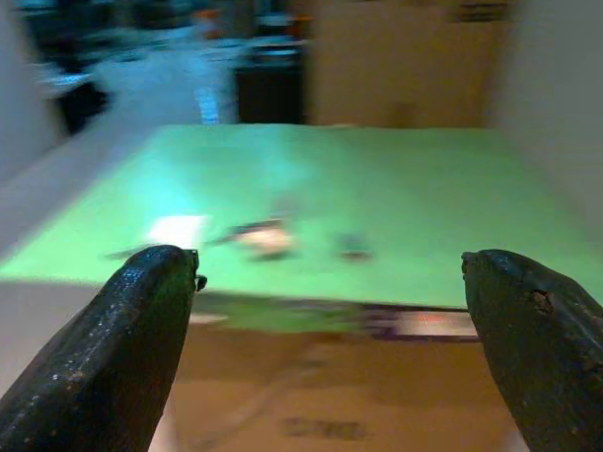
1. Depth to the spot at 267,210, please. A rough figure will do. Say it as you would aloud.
twenty inches
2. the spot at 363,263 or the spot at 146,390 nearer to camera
the spot at 146,390
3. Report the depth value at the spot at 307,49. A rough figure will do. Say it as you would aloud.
thirty inches
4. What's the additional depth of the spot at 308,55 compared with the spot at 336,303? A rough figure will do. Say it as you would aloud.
fifteen inches
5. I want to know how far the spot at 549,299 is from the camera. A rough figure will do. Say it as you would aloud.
three inches
